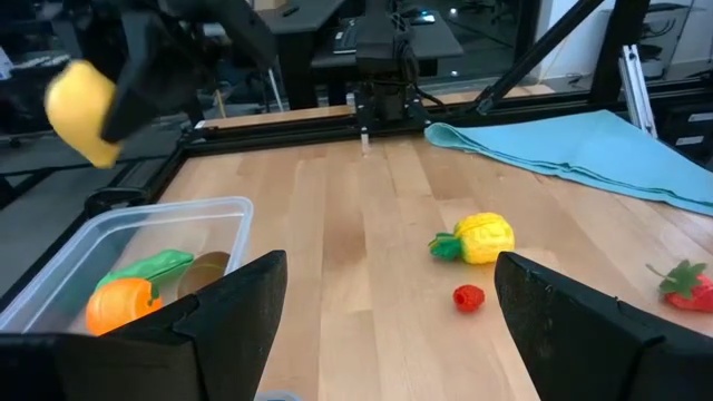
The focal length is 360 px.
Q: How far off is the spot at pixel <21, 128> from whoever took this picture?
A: 293.6 centimeters
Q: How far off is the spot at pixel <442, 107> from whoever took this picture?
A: 63.0 centimeters
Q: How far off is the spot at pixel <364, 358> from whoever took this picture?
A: 28.2 centimeters
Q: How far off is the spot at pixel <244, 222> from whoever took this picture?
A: 33.5 centimeters
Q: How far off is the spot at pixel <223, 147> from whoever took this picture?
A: 61.1 centimeters
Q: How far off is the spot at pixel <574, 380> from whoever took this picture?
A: 7.2 centimeters
